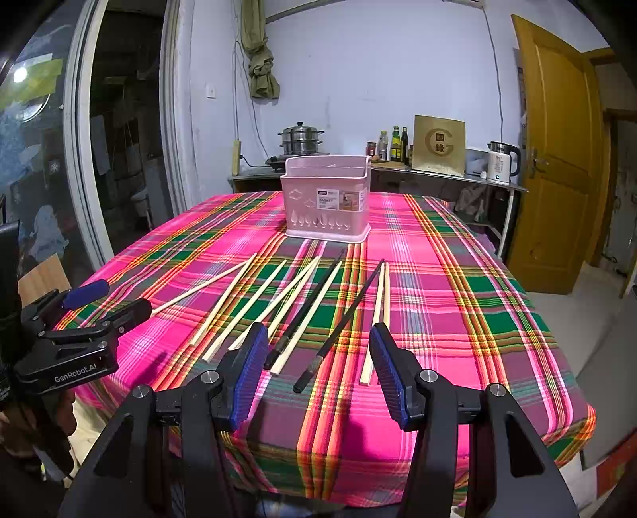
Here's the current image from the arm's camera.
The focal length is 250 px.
Operator: In the actual world, the point at (264, 73) is how far from the point at (252, 186)?
A. 54 centimetres
B. 91 centimetres
Robot: B
Operator: Tell me whether the point at (458, 80) is closer to the camera than the point at (264, 73).
A. Yes
B. No
Robot: A
Operator: Depth reading at the point at (309, 270)?
A. 9 centimetres
B. 33 centimetres
C. 17 centimetres
Robot: B
